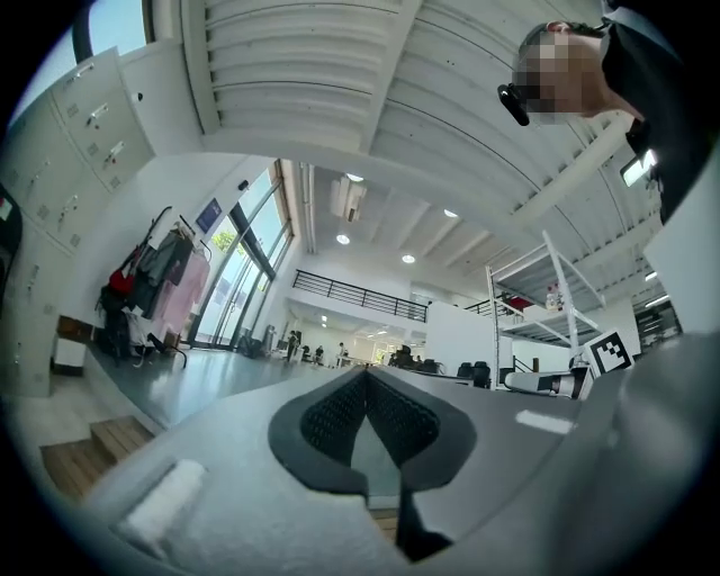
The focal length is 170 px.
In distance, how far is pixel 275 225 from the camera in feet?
15.12

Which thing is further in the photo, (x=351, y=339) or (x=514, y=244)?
(x=351, y=339)

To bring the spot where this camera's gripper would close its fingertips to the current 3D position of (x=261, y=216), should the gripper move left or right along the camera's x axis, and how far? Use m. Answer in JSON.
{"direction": "left", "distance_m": 2.539}

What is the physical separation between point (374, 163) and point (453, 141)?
0.78 meters

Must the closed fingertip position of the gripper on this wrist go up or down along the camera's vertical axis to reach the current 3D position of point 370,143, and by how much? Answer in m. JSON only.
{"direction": "up", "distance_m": 1.254}

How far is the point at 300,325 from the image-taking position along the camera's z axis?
268.08 inches

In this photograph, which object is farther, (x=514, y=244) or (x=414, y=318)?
(x=414, y=318)

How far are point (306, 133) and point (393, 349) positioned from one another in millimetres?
7383

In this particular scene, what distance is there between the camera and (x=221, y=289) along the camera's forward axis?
2932mm

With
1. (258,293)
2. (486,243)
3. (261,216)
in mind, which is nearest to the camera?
(261,216)

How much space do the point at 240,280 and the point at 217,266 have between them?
97.3 cm

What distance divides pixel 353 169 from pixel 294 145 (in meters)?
0.62

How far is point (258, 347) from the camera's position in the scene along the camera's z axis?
4.27m

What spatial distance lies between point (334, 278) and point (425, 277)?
4116mm

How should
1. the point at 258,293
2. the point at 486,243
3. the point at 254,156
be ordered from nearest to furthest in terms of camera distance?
the point at 254,156
the point at 258,293
the point at 486,243

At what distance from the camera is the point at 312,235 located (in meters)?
6.47

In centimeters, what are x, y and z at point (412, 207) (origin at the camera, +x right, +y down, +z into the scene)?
(172.8, -264.4, 564.6)

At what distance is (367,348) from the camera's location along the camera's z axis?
6968mm

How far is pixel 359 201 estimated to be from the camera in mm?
5104

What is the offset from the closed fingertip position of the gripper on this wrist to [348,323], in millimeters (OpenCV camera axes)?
(-658, 1699, 6857)

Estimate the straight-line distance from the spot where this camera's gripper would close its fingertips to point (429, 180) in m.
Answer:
1.74

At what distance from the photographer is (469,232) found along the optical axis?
19.081 feet

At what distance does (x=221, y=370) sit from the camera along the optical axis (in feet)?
7.86

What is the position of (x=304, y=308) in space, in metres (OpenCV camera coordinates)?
(-2.444, 1.119, 6.723)

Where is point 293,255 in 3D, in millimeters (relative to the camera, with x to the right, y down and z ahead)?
(-2681, -981, 6133)

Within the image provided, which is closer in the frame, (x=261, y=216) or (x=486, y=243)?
(x=261, y=216)

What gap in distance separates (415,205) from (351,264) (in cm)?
349.6
